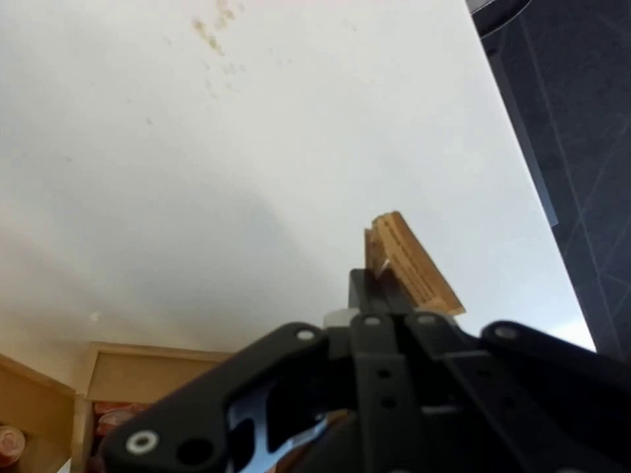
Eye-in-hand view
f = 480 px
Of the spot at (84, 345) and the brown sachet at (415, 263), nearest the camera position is the brown sachet at (415, 263).
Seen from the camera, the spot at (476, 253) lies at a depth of 36.8 cm.
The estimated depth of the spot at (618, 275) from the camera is 161.9 cm.
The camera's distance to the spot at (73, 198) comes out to 29.9 cm.
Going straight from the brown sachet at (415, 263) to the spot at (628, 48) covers 125.4 cm.
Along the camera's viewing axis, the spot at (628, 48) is 113.0 cm out.
